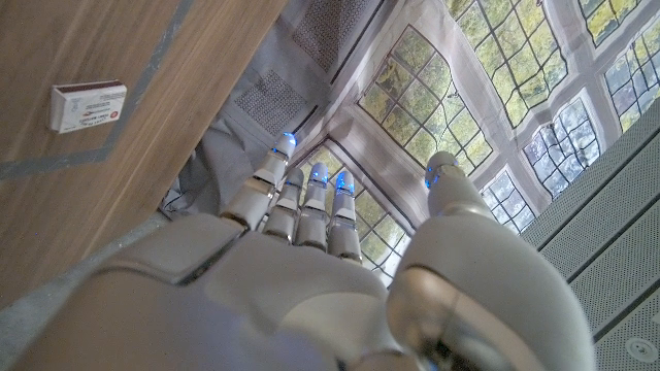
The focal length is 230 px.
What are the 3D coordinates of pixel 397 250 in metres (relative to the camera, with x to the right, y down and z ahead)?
(0.151, 0.127, 0.548)

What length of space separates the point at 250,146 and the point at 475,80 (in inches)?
20.31

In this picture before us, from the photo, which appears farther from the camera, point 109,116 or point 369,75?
point 369,75

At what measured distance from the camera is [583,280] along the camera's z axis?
105.1 cm

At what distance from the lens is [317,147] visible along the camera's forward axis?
525mm

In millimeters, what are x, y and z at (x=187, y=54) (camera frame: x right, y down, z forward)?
(-187, -164, 292)

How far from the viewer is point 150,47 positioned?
0.769 ft

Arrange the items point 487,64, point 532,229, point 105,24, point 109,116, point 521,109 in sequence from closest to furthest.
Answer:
point 105,24, point 109,116, point 487,64, point 521,109, point 532,229

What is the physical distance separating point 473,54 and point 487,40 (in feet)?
0.119

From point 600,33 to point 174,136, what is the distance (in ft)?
2.955

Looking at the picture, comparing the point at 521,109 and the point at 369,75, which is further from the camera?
the point at 521,109

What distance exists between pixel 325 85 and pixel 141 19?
33.9cm

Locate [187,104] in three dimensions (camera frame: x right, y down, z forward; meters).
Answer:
(-0.239, -0.134, 0.372)

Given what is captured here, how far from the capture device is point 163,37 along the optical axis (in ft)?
0.792

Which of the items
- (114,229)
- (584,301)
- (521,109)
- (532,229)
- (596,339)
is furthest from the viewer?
(532,229)

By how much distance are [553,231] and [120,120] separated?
1.785 meters

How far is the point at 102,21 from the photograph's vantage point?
0.178m

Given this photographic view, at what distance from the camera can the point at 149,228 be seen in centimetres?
52.8

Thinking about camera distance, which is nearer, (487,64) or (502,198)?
(487,64)

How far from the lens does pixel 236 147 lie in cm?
53.9

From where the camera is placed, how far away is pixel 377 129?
1.686 feet

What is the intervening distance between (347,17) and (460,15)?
21.7 cm

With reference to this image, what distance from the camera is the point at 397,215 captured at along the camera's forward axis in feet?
1.679
